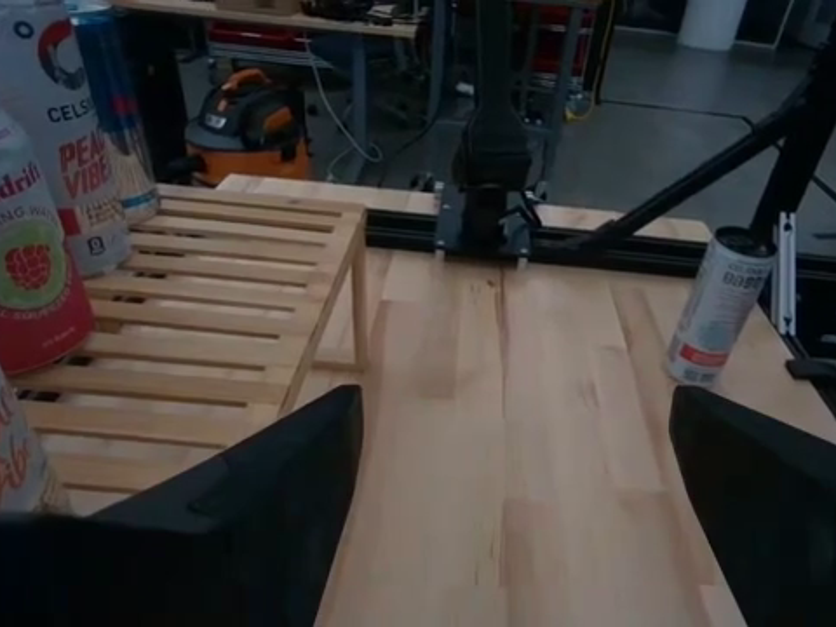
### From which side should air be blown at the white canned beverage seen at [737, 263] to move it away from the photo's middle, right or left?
left

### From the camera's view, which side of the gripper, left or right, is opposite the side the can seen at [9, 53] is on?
right

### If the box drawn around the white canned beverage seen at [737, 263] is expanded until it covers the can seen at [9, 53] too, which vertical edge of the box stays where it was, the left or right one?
right

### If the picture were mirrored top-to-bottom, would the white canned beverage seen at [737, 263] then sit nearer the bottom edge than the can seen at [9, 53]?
no

